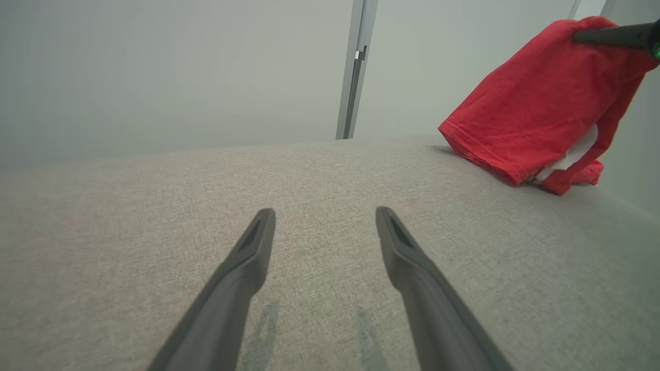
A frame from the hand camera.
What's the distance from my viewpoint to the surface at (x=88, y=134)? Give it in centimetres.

45.8 cm, roughly.

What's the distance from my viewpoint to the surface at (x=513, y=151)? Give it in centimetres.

32.0 cm, roughly.

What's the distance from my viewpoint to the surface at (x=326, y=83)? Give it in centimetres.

65.2 cm, roughly.

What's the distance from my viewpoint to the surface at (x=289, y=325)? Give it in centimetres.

12.6 cm, roughly.

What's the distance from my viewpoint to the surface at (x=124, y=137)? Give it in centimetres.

49.0 cm, roughly.

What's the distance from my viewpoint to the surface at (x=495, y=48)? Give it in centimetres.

85.1 cm, roughly.

